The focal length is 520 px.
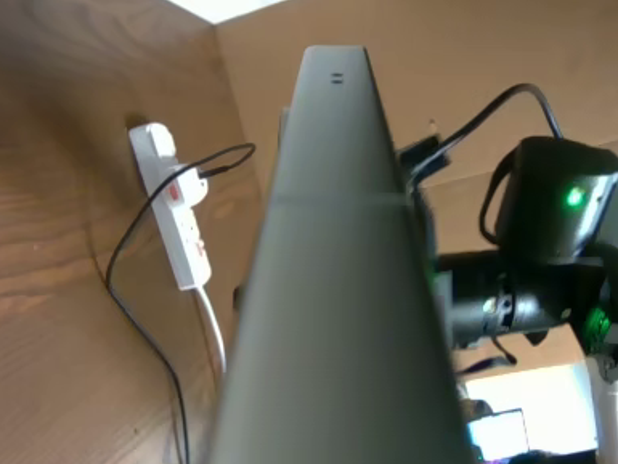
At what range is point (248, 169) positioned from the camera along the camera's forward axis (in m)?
1.046

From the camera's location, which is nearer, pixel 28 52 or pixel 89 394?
pixel 89 394

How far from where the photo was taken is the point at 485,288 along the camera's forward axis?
1.008ft

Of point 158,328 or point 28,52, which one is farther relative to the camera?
point 158,328

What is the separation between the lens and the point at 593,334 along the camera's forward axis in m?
0.307

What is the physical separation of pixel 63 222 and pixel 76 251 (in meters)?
0.029

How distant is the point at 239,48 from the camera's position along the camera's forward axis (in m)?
1.032

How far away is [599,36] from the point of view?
2.788 feet

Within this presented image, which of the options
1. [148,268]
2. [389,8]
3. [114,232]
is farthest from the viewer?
[389,8]

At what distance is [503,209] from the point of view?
30.8cm

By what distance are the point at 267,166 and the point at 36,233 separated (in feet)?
2.102

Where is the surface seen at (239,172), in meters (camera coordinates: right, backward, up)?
(-0.127, -0.990, 0.111)

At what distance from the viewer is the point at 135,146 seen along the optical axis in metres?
0.639

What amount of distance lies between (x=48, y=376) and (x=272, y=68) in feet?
2.451

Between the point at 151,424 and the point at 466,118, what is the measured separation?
3.087ft

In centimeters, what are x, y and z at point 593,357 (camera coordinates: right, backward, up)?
(18.0, -31.8, -7.9)

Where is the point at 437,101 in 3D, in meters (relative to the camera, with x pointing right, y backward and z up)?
(0.239, -0.948, 0.241)

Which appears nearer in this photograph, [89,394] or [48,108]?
[89,394]

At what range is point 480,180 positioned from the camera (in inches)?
37.44

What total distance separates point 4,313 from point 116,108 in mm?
303

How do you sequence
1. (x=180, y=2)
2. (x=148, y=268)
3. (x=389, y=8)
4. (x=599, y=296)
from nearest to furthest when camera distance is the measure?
(x=599, y=296) < (x=148, y=268) < (x=180, y=2) < (x=389, y=8)

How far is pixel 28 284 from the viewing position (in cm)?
43.4

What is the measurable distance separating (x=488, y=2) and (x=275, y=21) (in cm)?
39.8
